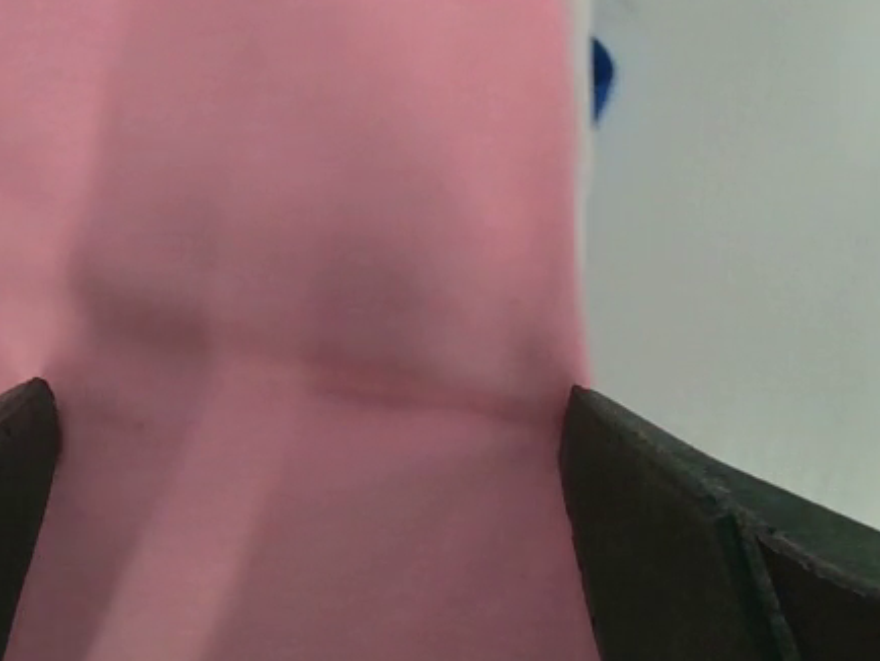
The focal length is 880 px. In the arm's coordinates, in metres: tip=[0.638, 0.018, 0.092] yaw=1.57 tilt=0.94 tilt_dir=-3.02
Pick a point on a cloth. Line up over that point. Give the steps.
Cloth: at (98, 114)
Spot straight below the gripper: (306, 406)
Gap right in the image ≈ -0.036 m
Gap up in the image ≈ 0.050 m
Image right, in the arm's axes = (cos(yaw), sin(yaw)) = (cos(1.57), sin(1.57)) = (0.001, 1.000)
Image up, in the arm's axes = (-sin(yaw), cos(yaw)) = (-1.000, 0.001)
Move = gap right · image right + gap up · image up = -0.036 · (0.001, 1.000) + 0.050 · (-1.000, 0.001) = (-0.050, -0.036) m
New position = tip + move = (0.638, 0.018) + (-0.050, -0.036) = (0.588, -0.018) m
Length of the move = √((-0.050)² + (-0.036)²) = 0.062 m
Lined up before the move (within 0.02 m)? 0.062 ≥ 0.02, so no
